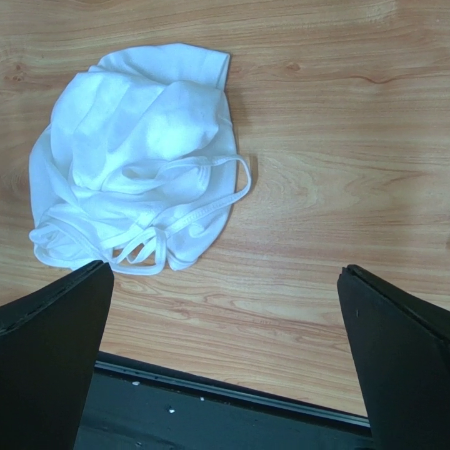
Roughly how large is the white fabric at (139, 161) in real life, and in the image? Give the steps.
Physical size ≈ 19.4 cm
Edges: (138, 46), (140, 273)
Size in pixels = √((140 − 138)² + (273 − 46)²) = 227 px
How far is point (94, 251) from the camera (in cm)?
37.0
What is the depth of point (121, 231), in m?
0.347
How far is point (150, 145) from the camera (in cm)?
29.1
